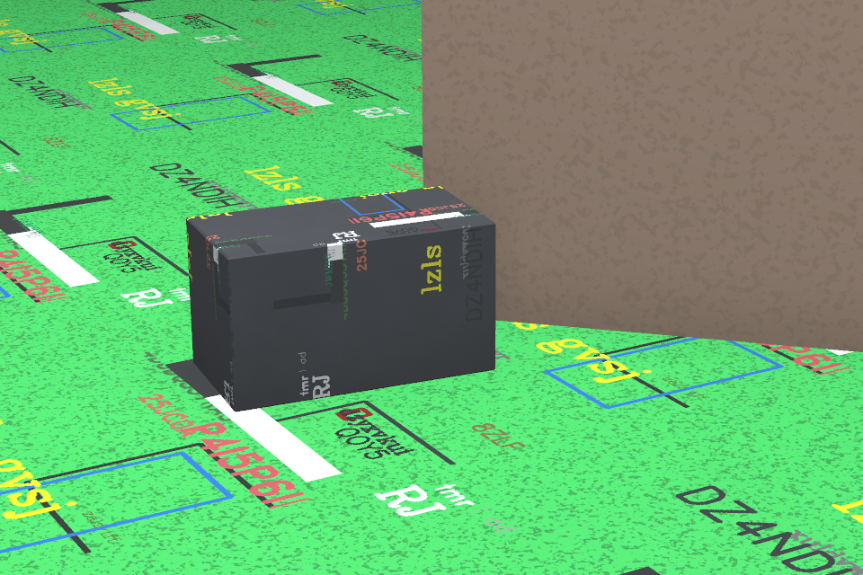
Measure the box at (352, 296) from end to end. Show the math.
Real span ≈ 14.0 cm
Edge pixels: (190, 317), (494, 279)
Span in the image = √((494 − 190)² + (317 − 279)²) = 306 px
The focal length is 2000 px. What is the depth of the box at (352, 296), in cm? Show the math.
Depth = focal length × real span ÷ span in the image = 2000 × 14.0 ÷ 306 = 91.5 cm
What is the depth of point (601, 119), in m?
0.937
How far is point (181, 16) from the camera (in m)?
1.690
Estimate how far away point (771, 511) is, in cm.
77.9
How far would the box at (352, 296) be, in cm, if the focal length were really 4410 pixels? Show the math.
Depth = focal length × real span ÷ span in the image = 4410 × 14.0 ÷ 306 = 201.8 cm
